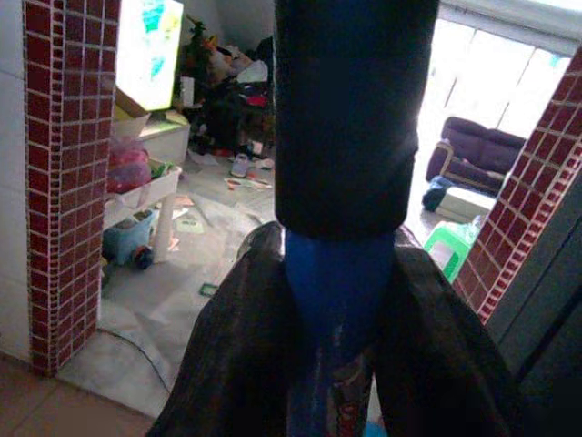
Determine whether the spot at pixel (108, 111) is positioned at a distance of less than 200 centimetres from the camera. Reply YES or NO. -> YES.
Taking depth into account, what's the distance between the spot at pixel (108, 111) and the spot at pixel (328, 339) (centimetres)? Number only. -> 89.7
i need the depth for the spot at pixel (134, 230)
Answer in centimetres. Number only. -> 134.2
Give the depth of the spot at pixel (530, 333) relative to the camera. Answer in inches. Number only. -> 27.3
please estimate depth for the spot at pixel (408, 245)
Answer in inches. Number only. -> 3.0
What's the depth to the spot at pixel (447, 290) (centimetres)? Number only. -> 6.8
